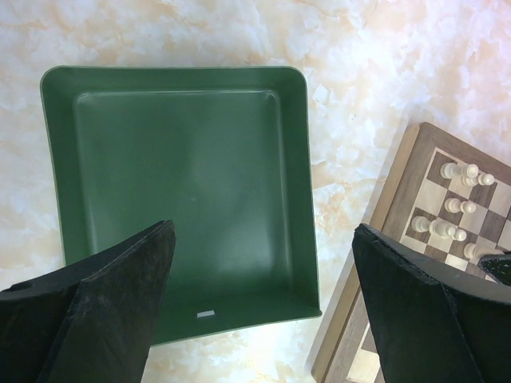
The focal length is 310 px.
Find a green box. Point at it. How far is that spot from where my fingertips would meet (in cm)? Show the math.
Where the fingertips would meet: pixel (261, 232), depth ~ 14.9 cm
Green box: pixel (176, 191), depth ~ 27.7 cm
Forward = object depth - fingertip depth = 27.7 - 14.9 = 12.8 cm
Right of the fingertips ~ -7.5 cm
Down from the fingertips ~ -1.9 cm
Distance = sqrt(forward**2 + right**2 + down**2) = sqrt(12.8**2 + (-7.5)**2 + (-1.9)**2) = 15.0 cm
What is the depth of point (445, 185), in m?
0.321
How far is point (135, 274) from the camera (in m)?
0.105
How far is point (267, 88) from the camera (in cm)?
28.5
